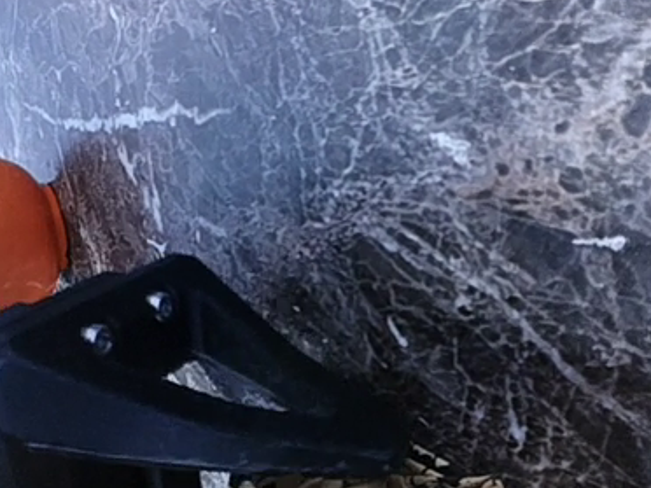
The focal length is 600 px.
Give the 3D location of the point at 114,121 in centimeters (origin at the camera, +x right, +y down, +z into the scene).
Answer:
(-8.1, -4.8, 21.8)

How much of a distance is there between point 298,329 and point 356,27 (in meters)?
0.075

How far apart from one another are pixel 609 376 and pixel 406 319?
43 mm

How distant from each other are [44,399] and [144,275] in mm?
43

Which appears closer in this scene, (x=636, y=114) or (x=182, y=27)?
(x=636, y=114)

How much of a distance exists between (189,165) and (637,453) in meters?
0.140

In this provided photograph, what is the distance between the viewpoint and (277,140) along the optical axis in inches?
5.28

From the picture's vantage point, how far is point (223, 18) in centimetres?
14.1

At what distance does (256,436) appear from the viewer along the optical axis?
101 mm

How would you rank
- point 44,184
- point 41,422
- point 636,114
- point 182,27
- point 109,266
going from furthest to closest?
point 44,184, point 109,266, point 182,27, point 41,422, point 636,114

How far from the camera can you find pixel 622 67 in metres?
0.069

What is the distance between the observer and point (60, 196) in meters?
0.326

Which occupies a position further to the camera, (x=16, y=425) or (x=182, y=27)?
(x=182, y=27)

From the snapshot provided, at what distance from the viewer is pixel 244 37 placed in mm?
135

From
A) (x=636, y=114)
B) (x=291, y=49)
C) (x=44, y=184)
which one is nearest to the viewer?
(x=636, y=114)

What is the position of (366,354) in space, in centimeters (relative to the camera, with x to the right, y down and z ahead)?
(0.9, 2.4, 12.7)

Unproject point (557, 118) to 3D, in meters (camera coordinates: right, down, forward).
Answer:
(0.032, -0.018, 0.078)

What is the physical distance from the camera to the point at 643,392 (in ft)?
0.249

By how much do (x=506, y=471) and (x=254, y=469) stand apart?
0.046m

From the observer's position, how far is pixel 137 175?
21.1 centimetres

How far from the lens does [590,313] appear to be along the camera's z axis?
3.18 inches

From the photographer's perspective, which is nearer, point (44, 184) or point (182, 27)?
point (182, 27)

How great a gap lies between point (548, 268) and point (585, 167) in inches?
0.67
